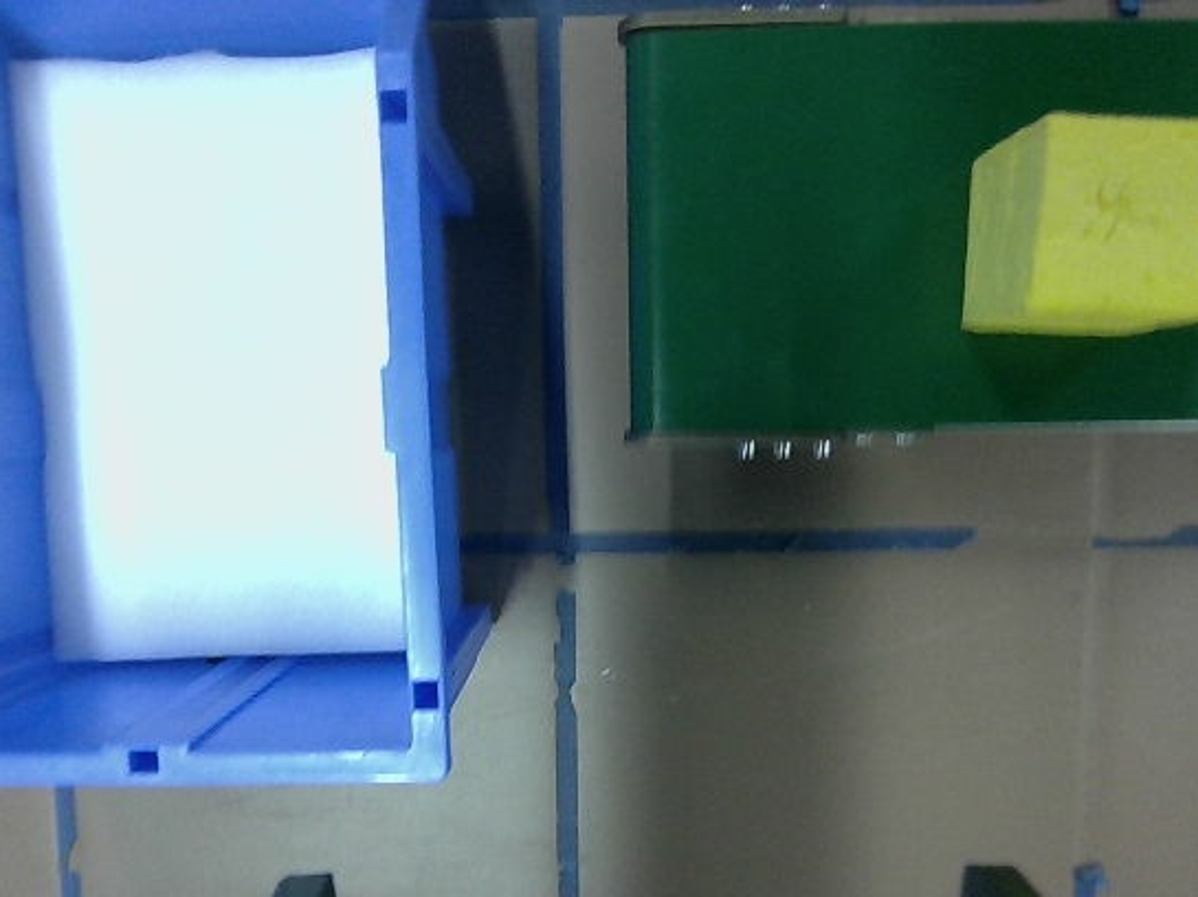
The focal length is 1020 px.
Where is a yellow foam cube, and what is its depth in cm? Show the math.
Pixel: (1095, 207)
Edges: (1090, 336), (1100, 114)
Size in pixels = √((1100 − 1090)² + (336 − 114)²) = 222 px
True size ≈ 7.3 cm
Distance from the camera = focal length × true size / size in pixels = 1020 × 7.3 / 222 = 33.5 cm
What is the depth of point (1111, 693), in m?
0.46
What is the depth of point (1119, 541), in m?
0.45
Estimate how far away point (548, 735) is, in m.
0.47
